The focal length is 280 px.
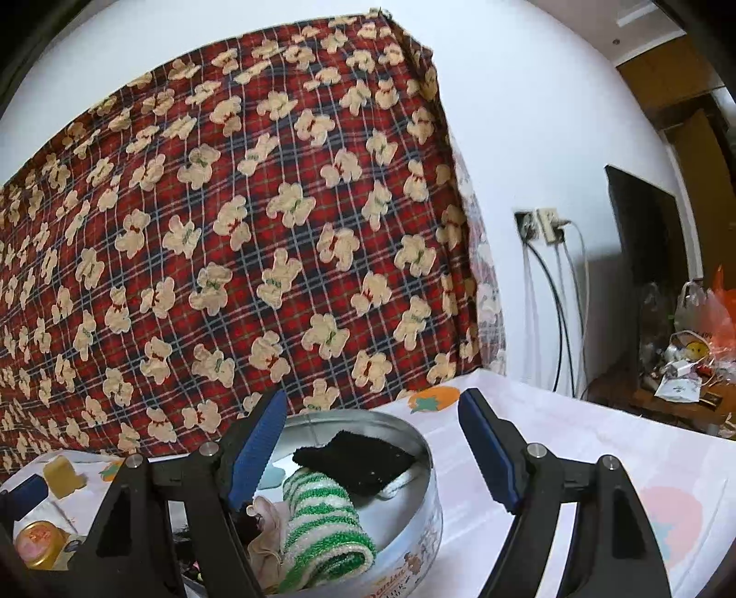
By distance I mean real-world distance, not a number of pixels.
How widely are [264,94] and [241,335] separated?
16.99 inches

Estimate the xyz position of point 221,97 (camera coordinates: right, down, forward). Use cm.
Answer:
(-26.6, -39.0, 33.2)

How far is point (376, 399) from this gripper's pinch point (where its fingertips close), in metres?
0.37

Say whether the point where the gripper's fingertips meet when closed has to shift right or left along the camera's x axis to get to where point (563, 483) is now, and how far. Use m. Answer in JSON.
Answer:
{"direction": "right", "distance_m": 0.051}

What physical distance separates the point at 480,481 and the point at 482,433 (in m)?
0.20

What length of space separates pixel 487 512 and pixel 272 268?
1.332 ft

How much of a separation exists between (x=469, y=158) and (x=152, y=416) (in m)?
0.80

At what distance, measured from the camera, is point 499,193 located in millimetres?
547

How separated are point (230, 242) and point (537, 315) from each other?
0.64m

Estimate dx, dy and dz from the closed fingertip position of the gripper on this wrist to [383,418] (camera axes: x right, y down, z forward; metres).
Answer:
(0.012, 0.075, 0.169)

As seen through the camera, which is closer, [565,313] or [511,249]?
[511,249]

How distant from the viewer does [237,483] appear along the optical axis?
6.4 centimetres

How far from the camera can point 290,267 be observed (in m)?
0.41

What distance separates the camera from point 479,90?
52.4 cm

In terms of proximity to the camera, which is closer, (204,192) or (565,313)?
(204,192)

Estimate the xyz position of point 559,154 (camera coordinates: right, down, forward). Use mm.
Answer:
(554, -478, 591)

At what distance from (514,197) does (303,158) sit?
474mm

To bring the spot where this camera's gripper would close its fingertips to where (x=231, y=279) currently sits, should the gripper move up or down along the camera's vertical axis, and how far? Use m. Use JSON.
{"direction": "up", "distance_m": 0.092}

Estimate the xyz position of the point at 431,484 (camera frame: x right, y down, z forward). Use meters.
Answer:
(0.040, 0.112, 0.162)

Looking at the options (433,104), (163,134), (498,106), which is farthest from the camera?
(498,106)

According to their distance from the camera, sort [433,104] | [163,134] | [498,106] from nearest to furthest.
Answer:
[163,134] → [433,104] → [498,106]

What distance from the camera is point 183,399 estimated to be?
37.0 centimetres

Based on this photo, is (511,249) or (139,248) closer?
(139,248)

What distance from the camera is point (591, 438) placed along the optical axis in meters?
0.21

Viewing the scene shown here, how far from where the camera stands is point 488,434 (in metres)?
0.08

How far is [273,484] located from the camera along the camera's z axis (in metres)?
0.27

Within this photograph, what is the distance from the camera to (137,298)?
0.33m
